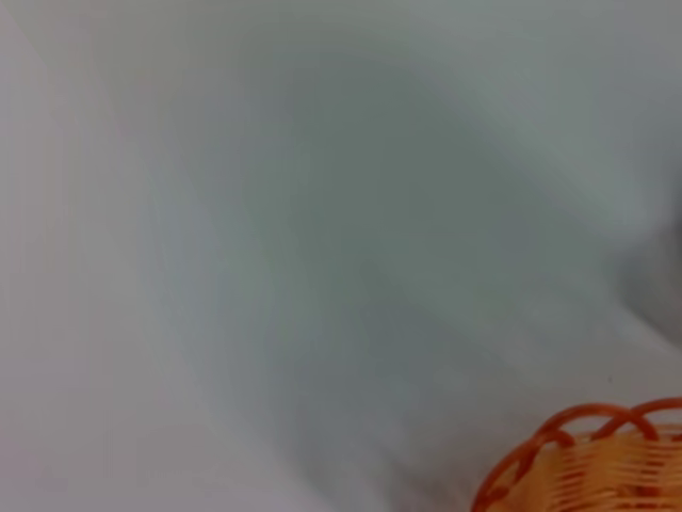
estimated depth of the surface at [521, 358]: 24.5 cm
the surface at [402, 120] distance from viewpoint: 28.0 cm
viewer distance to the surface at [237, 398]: 23.0 cm
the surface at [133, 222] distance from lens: 25.2 cm
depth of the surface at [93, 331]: 23.5 cm
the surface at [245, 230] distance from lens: 25.5 cm
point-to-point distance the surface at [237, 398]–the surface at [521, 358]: 10.6 cm
